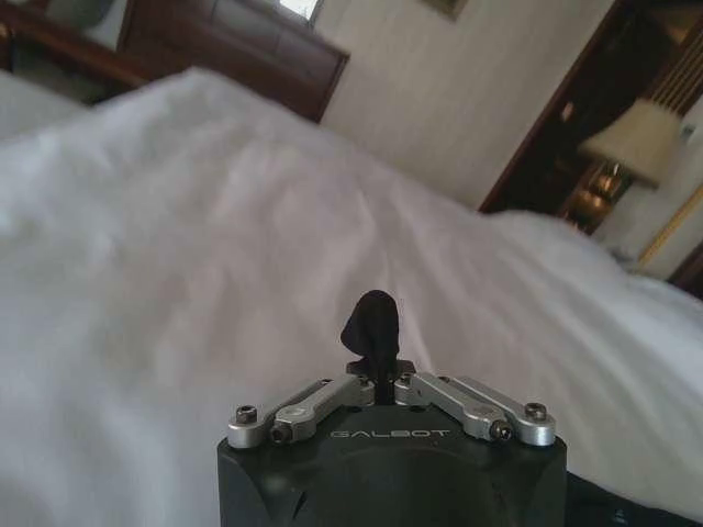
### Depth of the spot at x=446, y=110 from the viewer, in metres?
3.189 metres

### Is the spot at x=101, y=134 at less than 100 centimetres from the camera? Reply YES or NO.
YES

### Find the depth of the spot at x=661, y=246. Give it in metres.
2.077 metres

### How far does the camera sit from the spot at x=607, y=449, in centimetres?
41.9 centimetres

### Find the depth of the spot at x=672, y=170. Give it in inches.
85.3 inches

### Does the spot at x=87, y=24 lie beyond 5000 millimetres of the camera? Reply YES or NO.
NO

